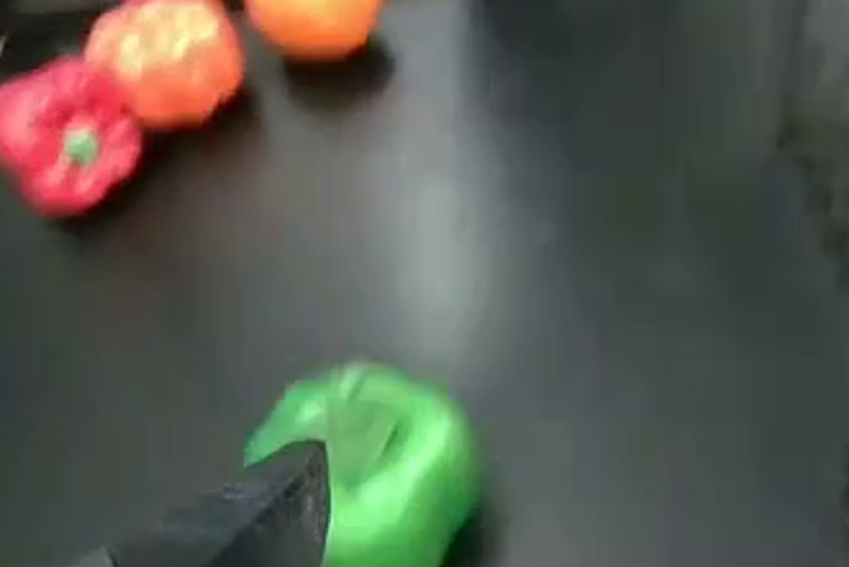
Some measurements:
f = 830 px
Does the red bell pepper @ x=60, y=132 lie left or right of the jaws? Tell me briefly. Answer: left
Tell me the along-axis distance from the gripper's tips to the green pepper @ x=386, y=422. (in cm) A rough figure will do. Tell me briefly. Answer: Roughly 15 centimeters ahead of the tips.
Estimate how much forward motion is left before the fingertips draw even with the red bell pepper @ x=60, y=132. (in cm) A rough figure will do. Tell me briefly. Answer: Looks like 34 centimeters.
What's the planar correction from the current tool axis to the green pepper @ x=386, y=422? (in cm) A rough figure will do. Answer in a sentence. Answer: It's 6 centimeters to the left and 6 centimeters down in the gripper's frame.
